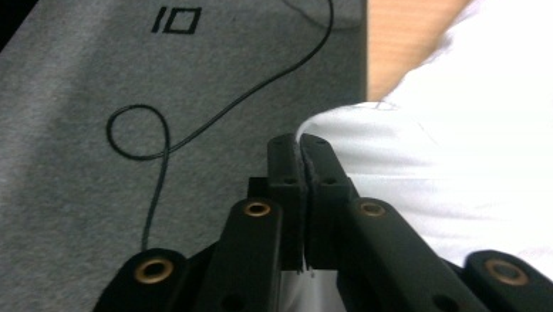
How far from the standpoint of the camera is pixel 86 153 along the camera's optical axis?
814 millimetres

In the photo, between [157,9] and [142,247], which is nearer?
[142,247]

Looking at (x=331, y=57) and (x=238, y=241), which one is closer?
(x=238, y=241)

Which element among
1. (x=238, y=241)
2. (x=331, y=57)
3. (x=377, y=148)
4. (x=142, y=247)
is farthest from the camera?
(x=331, y=57)

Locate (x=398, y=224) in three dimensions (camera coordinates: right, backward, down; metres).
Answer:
(0.027, -0.068, 0.015)

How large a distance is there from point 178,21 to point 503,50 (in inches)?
41.34

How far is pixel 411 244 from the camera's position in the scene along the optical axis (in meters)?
0.06

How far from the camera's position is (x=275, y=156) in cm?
9.1

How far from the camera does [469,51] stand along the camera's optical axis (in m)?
0.13

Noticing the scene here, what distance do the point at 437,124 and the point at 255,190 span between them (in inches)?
2.87

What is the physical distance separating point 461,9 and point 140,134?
82.1 centimetres

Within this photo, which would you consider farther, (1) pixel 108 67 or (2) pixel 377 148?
(1) pixel 108 67

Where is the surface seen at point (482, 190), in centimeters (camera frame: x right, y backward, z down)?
(6.8, -10.3, 1.1)

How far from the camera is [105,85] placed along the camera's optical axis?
35.69 inches

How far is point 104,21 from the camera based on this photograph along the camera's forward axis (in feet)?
3.35

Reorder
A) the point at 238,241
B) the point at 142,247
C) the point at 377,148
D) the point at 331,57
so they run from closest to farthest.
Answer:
the point at 238,241 → the point at 377,148 → the point at 142,247 → the point at 331,57

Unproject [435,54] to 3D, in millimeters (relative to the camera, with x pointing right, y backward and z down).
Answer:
(68, -132, -43)

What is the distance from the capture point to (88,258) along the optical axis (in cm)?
70.3

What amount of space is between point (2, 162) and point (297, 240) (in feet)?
3.47

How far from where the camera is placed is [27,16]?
1.05 meters

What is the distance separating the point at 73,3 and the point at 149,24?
12.96 inches

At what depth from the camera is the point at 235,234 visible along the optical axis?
0.06m

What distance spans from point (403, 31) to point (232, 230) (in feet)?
0.46
